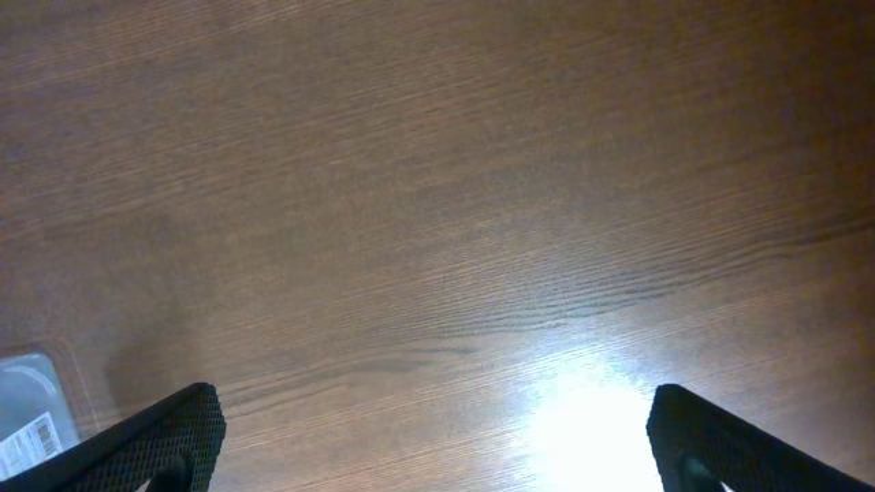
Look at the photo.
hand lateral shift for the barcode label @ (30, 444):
Left: 27.2 cm
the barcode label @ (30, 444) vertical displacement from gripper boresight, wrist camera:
Down: 17.5 cm
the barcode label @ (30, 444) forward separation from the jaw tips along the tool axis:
14.0 cm
